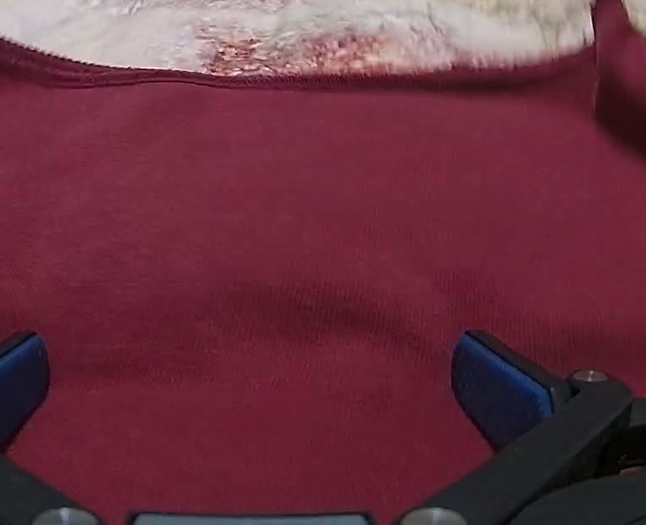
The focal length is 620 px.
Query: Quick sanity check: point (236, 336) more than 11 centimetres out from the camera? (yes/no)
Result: Yes
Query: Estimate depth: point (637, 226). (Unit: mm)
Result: Around 178 millimetres
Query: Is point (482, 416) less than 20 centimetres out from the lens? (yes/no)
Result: Yes
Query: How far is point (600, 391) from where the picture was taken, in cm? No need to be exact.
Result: Around 9 centimetres
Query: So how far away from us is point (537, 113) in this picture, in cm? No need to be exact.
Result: Around 25 centimetres
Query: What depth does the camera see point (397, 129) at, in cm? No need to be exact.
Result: Around 24 centimetres
